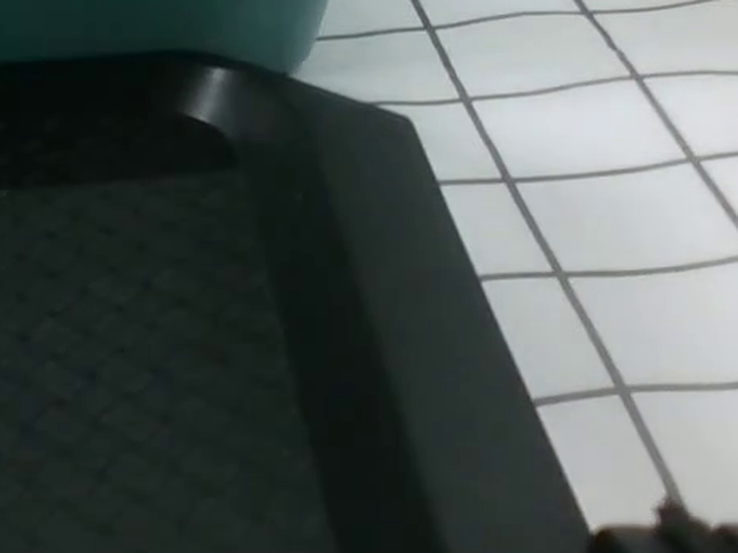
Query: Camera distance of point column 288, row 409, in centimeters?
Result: Around 31.0 cm
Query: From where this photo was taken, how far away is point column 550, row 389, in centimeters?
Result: Around 32.2 cm
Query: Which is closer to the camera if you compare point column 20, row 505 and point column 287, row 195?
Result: Point column 20, row 505
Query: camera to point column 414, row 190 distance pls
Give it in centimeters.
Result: Around 32.0 cm
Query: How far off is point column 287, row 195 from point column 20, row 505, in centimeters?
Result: Around 10.0 cm
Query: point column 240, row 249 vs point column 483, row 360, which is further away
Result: Point column 240, row 249
